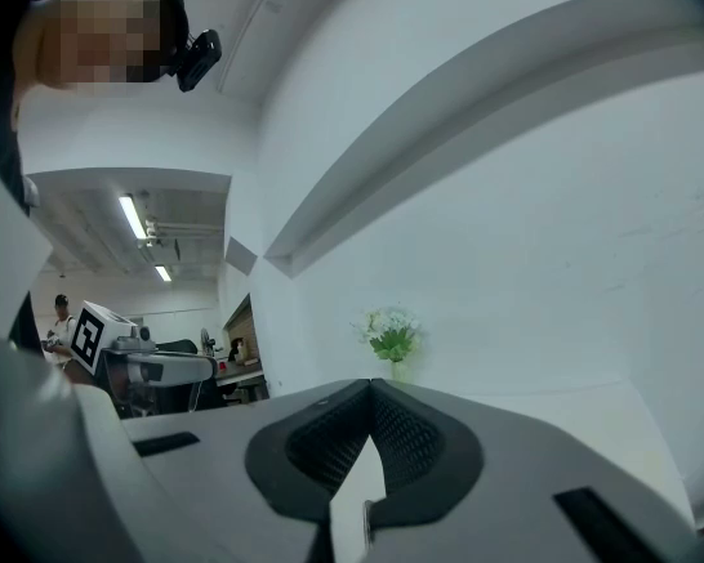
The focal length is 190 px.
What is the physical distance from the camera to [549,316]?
271 mm

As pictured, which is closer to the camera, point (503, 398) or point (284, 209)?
point (503, 398)

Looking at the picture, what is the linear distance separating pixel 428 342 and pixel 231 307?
318.5 centimetres

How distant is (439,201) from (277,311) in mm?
999

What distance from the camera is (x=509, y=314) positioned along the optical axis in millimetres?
337

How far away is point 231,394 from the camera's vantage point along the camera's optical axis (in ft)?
8.416

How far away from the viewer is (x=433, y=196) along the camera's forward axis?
461 millimetres

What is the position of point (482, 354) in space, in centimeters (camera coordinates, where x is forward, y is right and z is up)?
(38.4, 30.8, -17.7)

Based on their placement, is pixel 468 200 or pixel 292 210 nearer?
pixel 468 200

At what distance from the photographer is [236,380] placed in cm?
146.1

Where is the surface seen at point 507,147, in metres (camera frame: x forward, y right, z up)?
(0.302, 0.335, 0.305)

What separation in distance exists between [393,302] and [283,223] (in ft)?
1.993

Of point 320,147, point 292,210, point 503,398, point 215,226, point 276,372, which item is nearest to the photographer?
point 503,398

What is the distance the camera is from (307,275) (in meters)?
1.018

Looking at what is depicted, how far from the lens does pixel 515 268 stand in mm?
325

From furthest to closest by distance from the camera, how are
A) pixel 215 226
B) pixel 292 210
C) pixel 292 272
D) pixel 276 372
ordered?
pixel 215 226, pixel 292 272, pixel 276 372, pixel 292 210

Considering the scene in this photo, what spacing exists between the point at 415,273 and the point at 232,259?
1286 mm

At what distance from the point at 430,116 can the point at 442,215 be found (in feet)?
0.892

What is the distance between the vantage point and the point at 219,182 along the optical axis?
1.242 metres

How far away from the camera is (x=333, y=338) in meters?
0.871

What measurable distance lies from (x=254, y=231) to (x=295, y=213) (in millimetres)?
533

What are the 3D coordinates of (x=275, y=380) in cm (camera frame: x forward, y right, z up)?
(107.1, -47.0, -58.9)

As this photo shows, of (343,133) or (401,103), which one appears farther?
(343,133)
